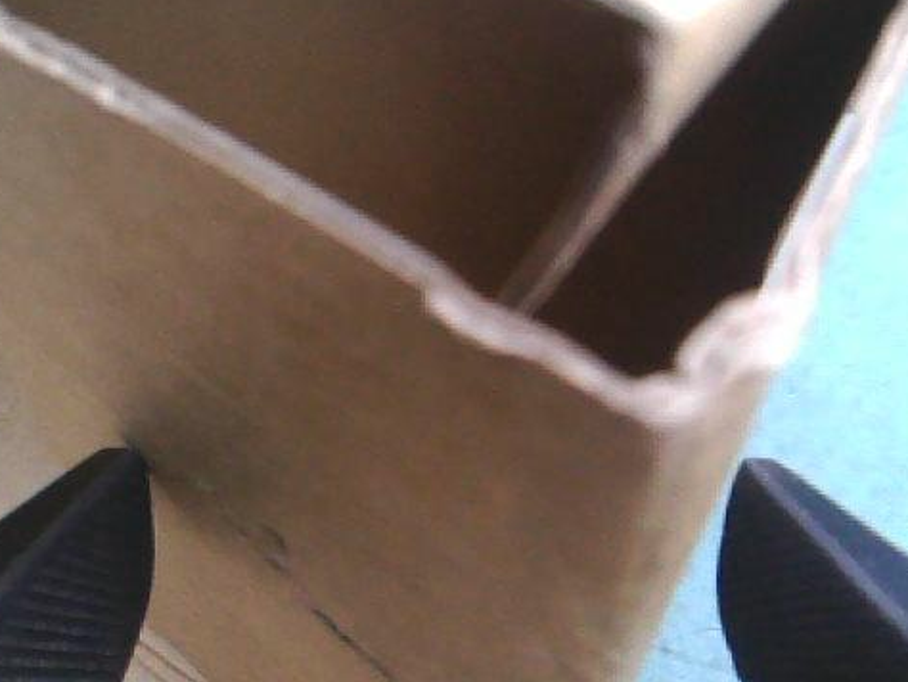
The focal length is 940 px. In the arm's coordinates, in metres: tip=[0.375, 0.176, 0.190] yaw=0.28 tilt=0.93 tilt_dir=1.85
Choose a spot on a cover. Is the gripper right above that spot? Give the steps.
Cover: at (374, 412)
Spot straight below the gripper: (429, 679)
Error right in the picture ≈ -0.006 m
Error up in the picture ≈ -0.007 m (as if seen from straight overhead; perspective puts the point's pixel above the landing spot)
Picture right, in the arm's axes = (cos(yaw), sin(yaw)) = (cos(0.28), sin(0.28)) = (0.961, 0.276)
Picture up, in the arm's axes = (-sin(yaw), cos(yaw)) = (-0.276, 0.961)
Move = error right × picture right + error up × picture up = -0.006 × (0.961, 0.276) + (-0.007) × (-0.276, 0.961) = (-0.004, -0.008) m
Goal = tip + move = (0.375, 0.176) + (-0.004, -0.008) = (0.371, 0.168) m
Length of the move = √((-0.004)² + (-0.008)²) = 0.009 m
Lined up (within 0.02 m)? 0.009 < 0.02, so yes
